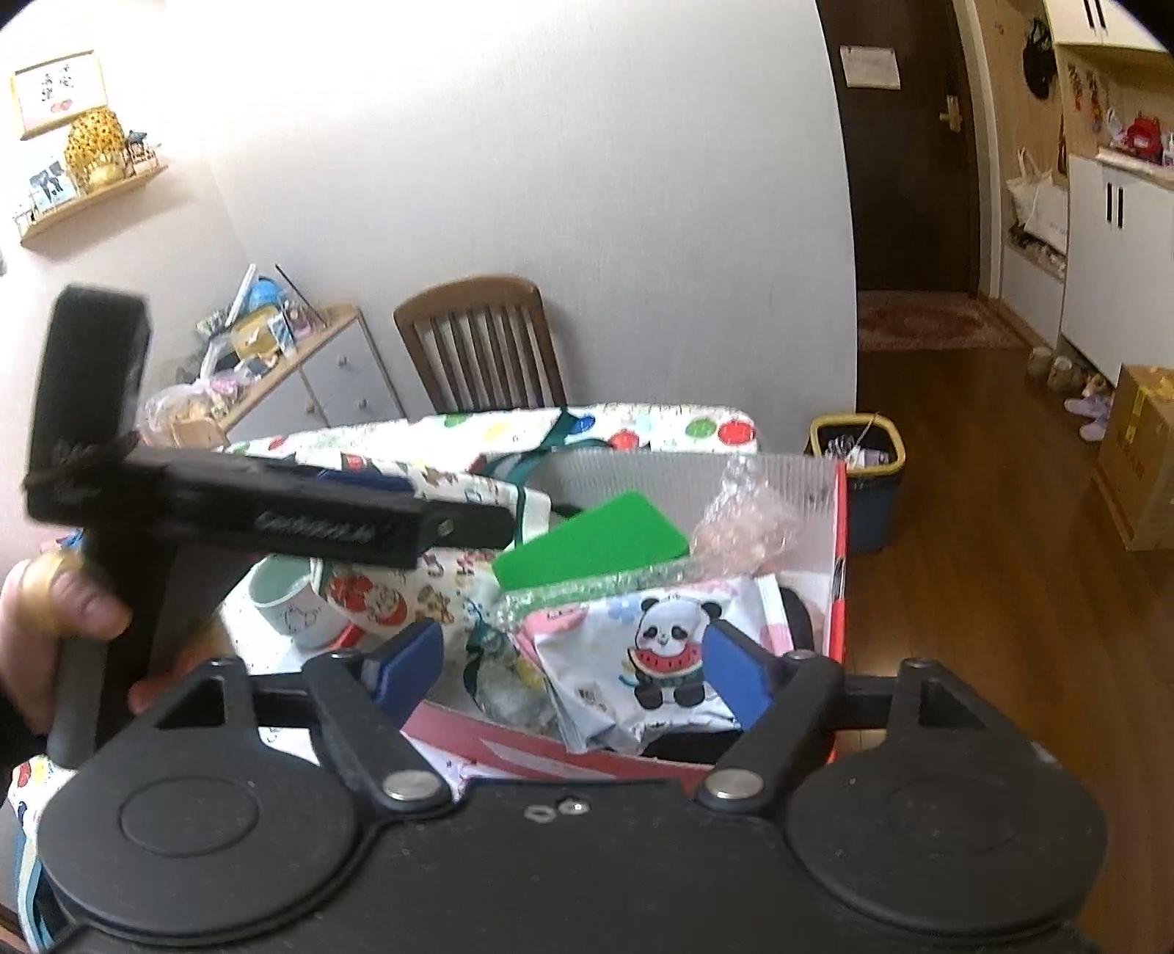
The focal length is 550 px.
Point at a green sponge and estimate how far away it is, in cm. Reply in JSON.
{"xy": [621, 534], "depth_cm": 32.6}
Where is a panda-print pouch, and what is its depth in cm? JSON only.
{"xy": [621, 660], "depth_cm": 24.5}
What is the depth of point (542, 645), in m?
0.241
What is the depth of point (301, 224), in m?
1.244
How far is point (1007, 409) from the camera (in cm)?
155.7
